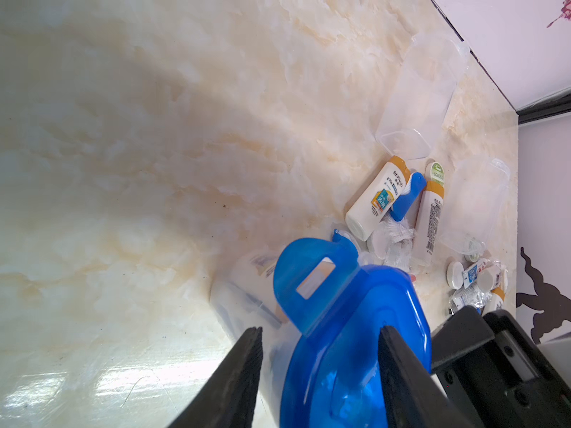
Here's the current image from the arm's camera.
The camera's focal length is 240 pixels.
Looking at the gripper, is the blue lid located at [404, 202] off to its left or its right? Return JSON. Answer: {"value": "right"}
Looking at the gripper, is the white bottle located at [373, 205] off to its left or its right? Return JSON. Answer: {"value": "right"}
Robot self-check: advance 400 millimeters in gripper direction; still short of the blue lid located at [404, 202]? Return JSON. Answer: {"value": false}
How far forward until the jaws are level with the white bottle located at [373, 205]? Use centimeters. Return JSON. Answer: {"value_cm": 19.2}
